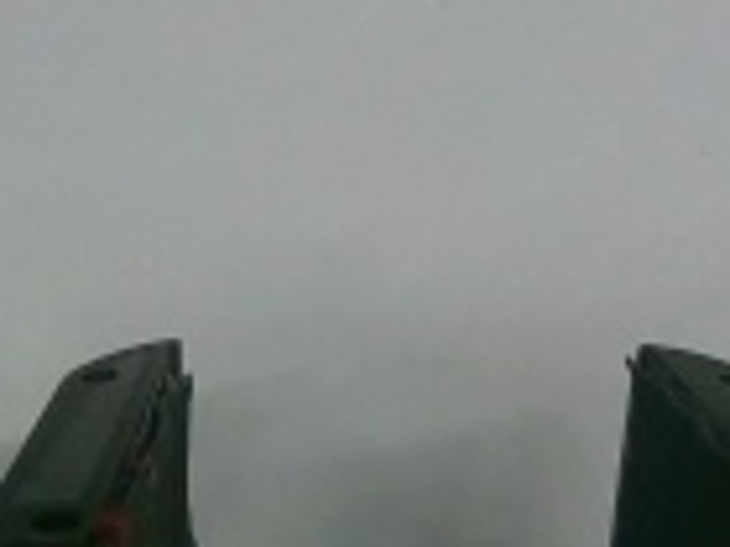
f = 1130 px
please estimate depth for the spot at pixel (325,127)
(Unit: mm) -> 157 mm
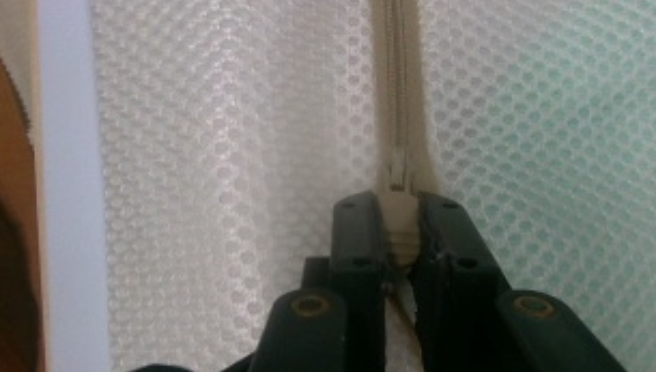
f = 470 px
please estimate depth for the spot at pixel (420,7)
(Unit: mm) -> 126 mm
